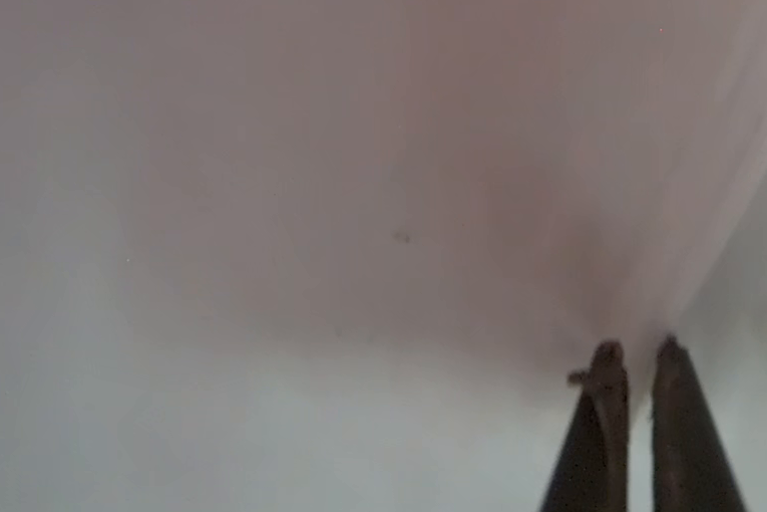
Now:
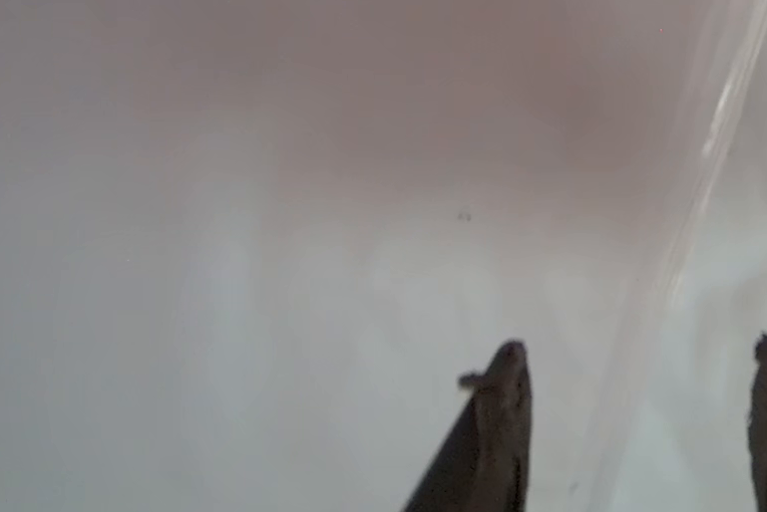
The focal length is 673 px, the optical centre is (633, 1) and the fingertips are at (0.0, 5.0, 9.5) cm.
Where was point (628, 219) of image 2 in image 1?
[644, 221]
